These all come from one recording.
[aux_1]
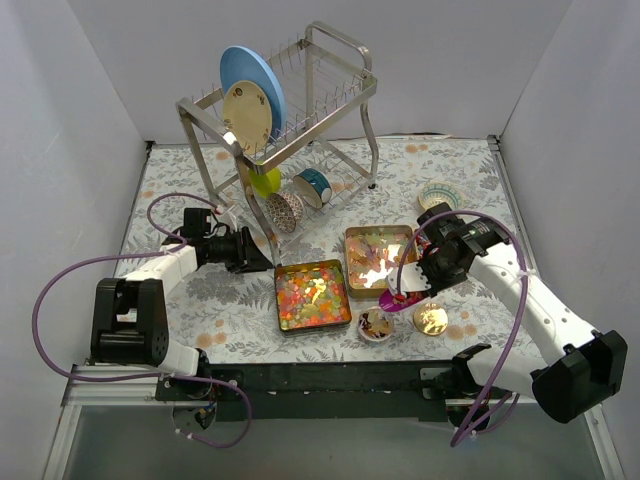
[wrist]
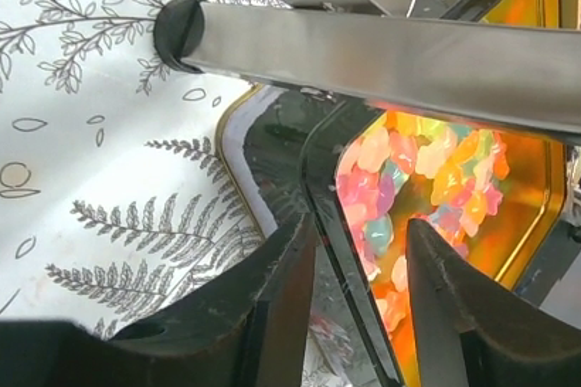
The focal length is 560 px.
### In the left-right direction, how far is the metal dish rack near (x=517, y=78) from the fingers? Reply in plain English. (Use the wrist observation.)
Close to 3.0 cm to the right.

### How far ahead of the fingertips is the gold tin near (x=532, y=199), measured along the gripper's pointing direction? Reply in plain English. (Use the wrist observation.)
12.7 cm forward.

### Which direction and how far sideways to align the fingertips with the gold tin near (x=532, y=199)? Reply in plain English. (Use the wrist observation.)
My estimate is 10.8 cm to the right.

